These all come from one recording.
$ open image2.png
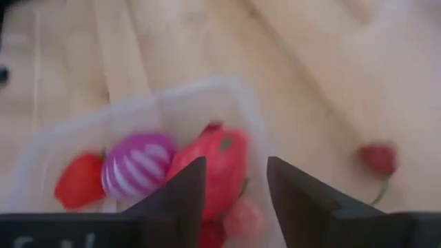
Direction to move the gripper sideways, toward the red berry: left.
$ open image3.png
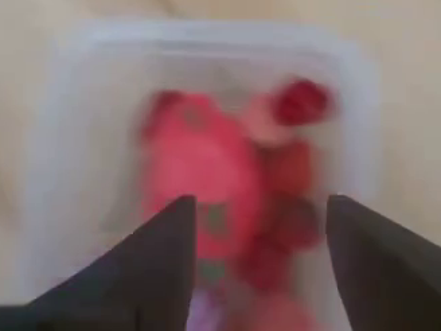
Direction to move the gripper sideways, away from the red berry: left.
